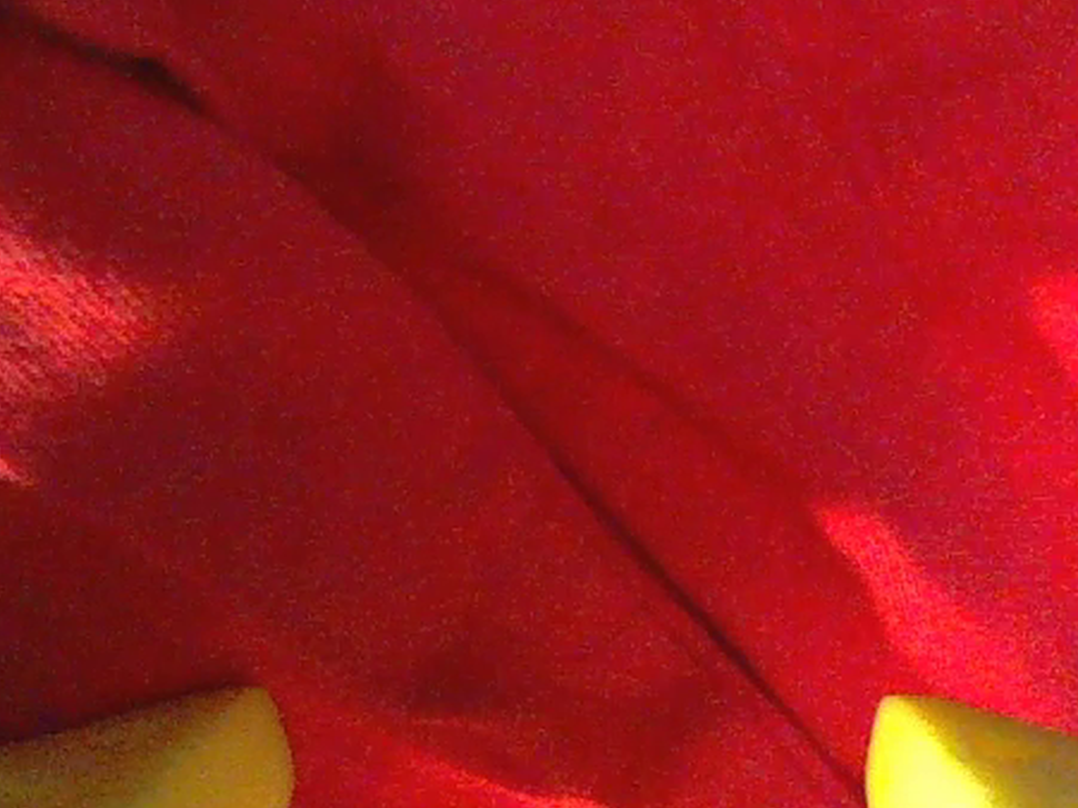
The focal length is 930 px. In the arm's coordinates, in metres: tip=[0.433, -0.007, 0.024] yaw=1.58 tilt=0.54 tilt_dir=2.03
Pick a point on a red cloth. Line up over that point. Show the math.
Red cloth: at (572, 307)
Where the gripper would land: (531, 702)
Gap right in the image ≈ 0.008 m
Gap up in the image ≈ 0.041 m
Image right, in the arm's axes = (cos(yaw), sin(yaw)) = (cos(1.58), sin(1.58)) = (-0.009, 1.000)
Image up, in the arm's axes = (-sin(yaw), cos(yaw)) = (-1.000, -0.009)
Move = gap right * image right + gap up * image up = 0.008 * (-0.009, 1.000) + 0.041 * (-1.000, -0.009) = (-0.041, 0.008) m
Goal = tip + move = (0.433, -0.007) + (-0.041, 0.008) = (0.392, 0.001) m
Length of the move = sqrt((-0.041)^2 + 0.008^2) = 0.042 m
Lined up before the move (within 0.02 m)? 0.042 >= 0.02, so no
